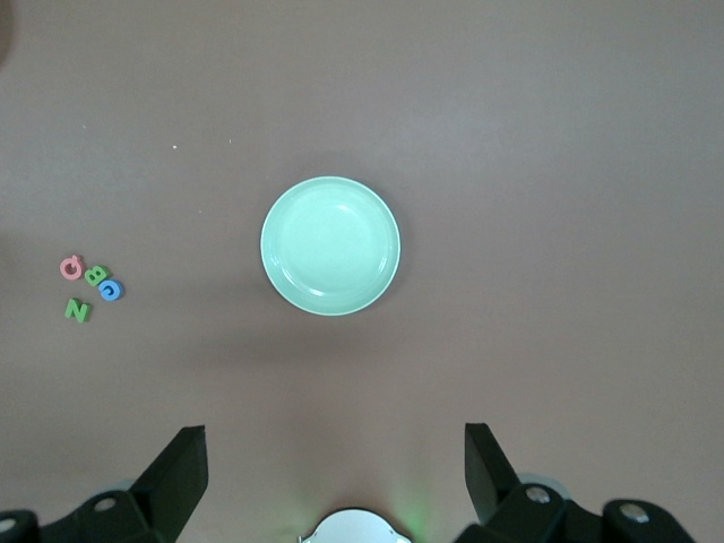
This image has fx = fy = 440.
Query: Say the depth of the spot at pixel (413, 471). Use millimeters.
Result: Somewhere near 703 mm.
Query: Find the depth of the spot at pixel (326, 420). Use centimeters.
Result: Its depth is about 69.2 cm.
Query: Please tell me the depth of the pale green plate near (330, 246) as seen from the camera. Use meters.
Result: It's roughly 0.641 m from the lens.
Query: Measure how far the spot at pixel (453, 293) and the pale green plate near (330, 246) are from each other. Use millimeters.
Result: Estimated: 194 mm.
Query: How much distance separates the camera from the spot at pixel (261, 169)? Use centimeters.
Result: 62.8 cm.
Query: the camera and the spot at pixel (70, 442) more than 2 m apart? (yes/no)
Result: no
